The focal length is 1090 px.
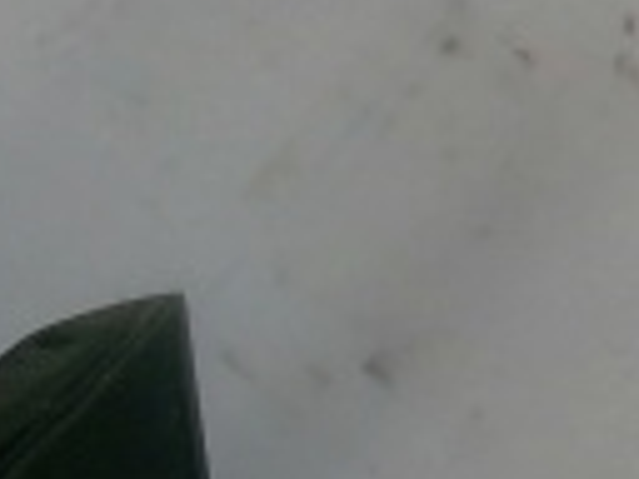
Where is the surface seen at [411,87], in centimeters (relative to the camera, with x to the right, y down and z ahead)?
(2.2, -3.5, 25.1)

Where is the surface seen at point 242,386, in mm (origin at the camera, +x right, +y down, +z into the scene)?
(-16, 34, 257)

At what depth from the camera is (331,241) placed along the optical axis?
254 mm

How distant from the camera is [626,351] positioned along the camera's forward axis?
0.244 metres

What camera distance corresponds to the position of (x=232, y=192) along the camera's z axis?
0.843ft

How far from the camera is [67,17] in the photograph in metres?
0.262

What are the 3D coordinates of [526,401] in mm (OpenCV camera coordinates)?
(48, 38, 248)

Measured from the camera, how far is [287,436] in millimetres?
256

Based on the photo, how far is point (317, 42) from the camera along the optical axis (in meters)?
0.254

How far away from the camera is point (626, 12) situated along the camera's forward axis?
243mm

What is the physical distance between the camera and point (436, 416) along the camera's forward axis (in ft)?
0.824

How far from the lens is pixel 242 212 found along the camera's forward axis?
0.843ft

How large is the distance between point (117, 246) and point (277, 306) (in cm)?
3.8
